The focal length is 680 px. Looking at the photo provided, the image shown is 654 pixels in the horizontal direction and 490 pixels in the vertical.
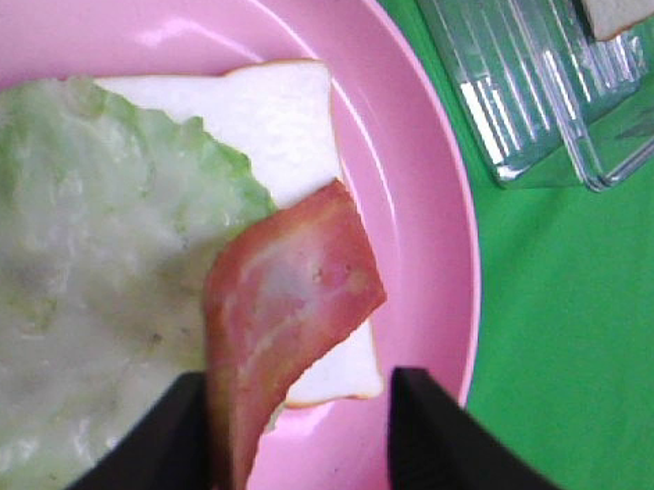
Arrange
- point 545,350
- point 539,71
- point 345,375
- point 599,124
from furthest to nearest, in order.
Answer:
point 599,124 > point 545,350 > point 539,71 > point 345,375

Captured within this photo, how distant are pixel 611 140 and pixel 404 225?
4.33 inches

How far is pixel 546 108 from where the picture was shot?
253 mm

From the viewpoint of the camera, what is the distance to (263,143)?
0.20 meters

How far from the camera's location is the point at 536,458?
0.940ft

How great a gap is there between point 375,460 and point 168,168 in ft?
0.38

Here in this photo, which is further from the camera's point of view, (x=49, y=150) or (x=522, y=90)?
(x=522, y=90)

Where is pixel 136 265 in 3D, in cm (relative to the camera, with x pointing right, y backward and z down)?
(-4.8, -17.1, 0.5)

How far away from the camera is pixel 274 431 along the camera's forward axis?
8.48 inches

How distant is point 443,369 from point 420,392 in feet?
0.42

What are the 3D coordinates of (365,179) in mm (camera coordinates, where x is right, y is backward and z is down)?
(13, -235, -22)

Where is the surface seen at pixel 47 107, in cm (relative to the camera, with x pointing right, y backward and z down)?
(-6.7, -16.2, -3.3)

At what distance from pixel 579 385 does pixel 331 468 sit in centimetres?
13.8

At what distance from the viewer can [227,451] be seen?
0.352 feet

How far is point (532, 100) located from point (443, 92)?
0.04 metres

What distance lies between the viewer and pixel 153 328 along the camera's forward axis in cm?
17.0

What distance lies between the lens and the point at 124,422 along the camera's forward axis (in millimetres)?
168

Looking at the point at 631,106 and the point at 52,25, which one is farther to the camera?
the point at 631,106

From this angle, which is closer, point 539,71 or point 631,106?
point 539,71

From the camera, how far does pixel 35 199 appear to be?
15.8 cm

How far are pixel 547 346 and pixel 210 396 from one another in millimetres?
217

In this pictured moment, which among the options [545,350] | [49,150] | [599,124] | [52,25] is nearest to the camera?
[49,150]

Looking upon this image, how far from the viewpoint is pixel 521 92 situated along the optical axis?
26.3 centimetres
